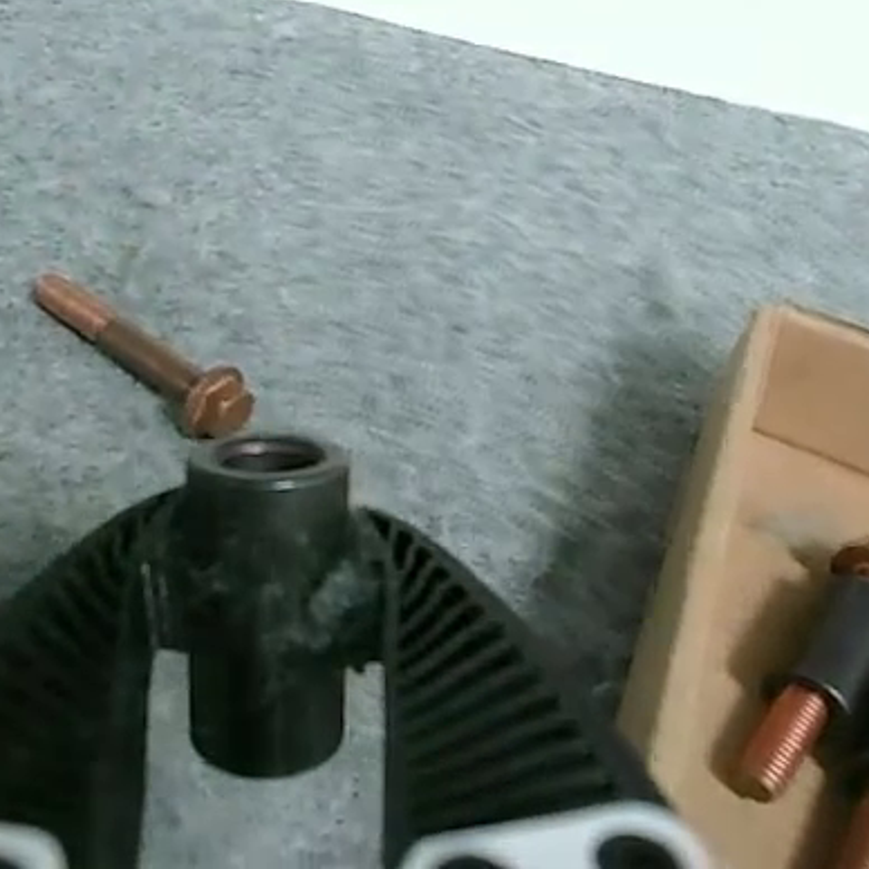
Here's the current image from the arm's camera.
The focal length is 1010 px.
Q: Figure out the length of the black sleeve. I need it in centimetres. Leave out the unit.
A: 3.8
Q: I'd like to know the width of the black sleeve. I need it in centimetres. Leave out the unit.
A: 2.5
Q: Which one's further back, the black sleeve or the bolt?
A: bolt
